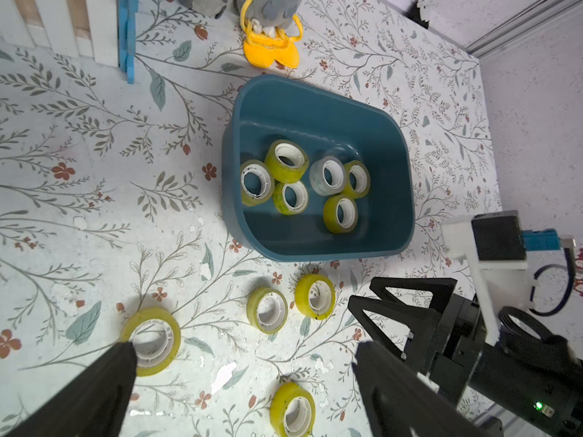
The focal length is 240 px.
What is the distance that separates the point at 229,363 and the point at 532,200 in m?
0.78

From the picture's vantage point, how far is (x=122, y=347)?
7.8cm

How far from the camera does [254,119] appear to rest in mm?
287

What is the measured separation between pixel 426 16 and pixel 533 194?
462 mm

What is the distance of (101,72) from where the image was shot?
20.5 centimetres

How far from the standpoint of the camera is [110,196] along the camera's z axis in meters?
0.20

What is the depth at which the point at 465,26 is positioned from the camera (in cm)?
66.2

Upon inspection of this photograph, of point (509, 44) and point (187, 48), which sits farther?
point (509, 44)

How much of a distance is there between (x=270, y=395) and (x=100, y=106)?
0.33m

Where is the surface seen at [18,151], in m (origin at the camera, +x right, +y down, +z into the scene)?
(-0.219, -0.051, 0.164)

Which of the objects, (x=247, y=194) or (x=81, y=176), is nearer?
(x=81, y=176)

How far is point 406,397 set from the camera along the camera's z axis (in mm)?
75

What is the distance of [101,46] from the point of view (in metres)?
0.19

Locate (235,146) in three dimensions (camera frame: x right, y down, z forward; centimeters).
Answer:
(-5.0, -5.8, 20.5)

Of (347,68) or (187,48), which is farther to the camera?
(347,68)

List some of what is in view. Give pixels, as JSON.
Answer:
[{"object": "clear roll", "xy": [328, 176]}]

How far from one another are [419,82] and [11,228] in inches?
25.99

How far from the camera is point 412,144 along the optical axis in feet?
1.64
